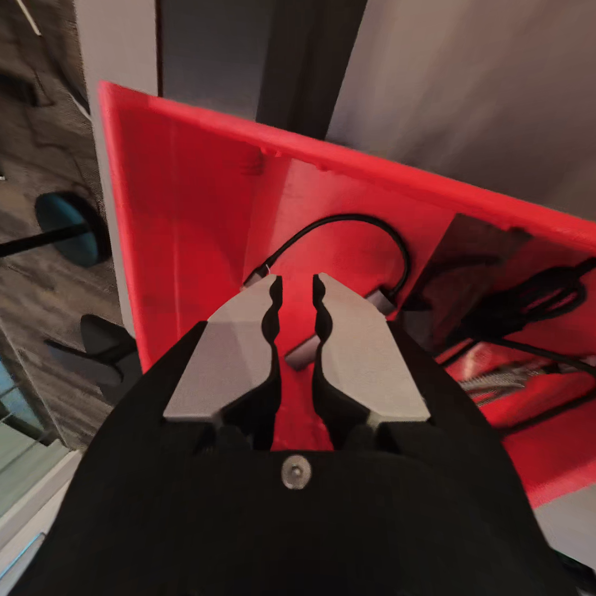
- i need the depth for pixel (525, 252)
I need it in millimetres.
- about 146 millimetres
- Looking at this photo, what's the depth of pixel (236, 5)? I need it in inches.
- about 5.5 inches
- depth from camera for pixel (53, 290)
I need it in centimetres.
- about 168.9 centimetres
